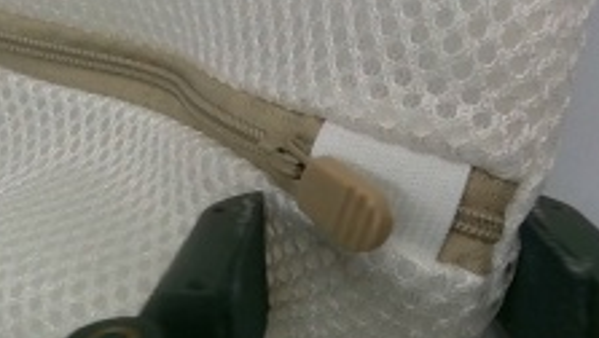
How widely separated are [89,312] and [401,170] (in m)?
0.064

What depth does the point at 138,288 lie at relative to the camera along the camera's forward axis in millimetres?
111

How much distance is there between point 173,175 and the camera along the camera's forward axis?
12.9 cm

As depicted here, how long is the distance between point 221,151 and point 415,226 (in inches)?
1.94

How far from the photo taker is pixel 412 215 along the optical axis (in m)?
0.093

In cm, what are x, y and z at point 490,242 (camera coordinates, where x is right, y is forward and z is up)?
(3.0, 9.0, -1.2)

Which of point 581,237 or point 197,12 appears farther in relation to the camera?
point 197,12

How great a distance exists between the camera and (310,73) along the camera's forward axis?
10.6cm

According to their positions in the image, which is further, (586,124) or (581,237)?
(586,124)

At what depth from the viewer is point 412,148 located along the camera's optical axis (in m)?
0.095

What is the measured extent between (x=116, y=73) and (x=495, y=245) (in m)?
0.102

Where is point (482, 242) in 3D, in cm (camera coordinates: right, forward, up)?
(2.9, 9.1, -1.2)

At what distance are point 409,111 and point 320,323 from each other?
0.038 meters

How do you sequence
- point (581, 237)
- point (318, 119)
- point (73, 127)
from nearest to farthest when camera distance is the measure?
point (581, 237)
point (318, 119)
point (73, 127)

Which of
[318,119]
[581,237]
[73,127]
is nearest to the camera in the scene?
[581,237]

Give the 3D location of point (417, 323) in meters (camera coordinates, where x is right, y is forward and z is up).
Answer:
(0.019, 0.091, -0.025)

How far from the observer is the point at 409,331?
0.301 feet

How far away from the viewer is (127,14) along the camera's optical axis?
0.478ft

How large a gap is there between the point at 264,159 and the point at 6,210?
0.070m

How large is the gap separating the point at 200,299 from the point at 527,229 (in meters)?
0.050

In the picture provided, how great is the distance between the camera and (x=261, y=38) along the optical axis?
0.382 feet

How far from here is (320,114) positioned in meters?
0.105

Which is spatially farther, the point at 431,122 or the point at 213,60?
the point at 213,60
